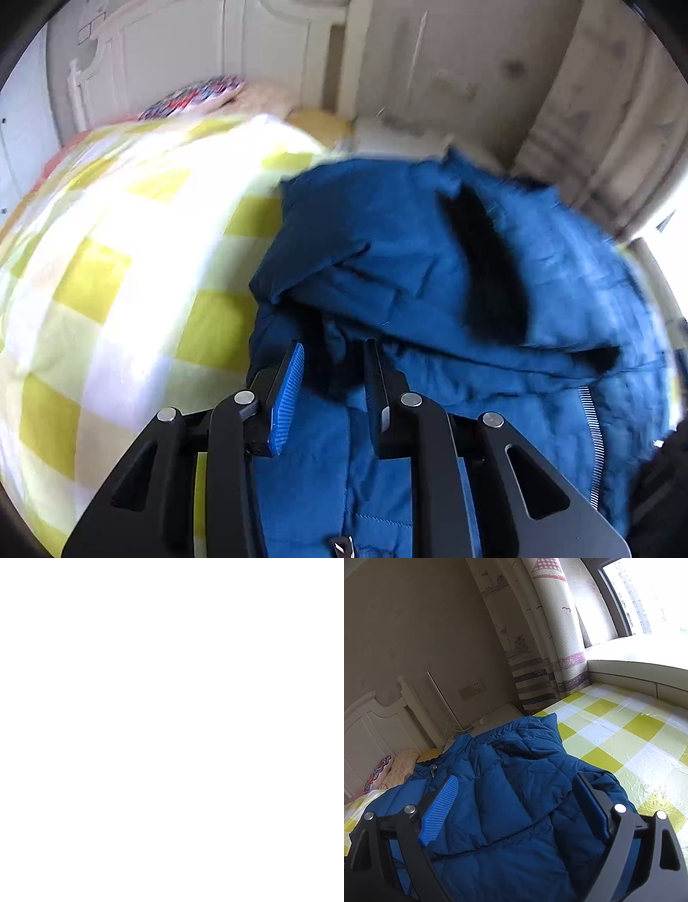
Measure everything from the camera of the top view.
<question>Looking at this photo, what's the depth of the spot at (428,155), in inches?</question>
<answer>26.8</answer>
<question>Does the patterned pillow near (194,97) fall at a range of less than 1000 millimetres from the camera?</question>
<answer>yes</answer>
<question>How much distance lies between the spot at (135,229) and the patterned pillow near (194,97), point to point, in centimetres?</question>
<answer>64.1</answer>
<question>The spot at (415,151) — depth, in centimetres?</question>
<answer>68.2</answer>
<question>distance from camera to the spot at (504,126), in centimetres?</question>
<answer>78.8</answer>
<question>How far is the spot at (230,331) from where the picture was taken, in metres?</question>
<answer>0.167</answer>
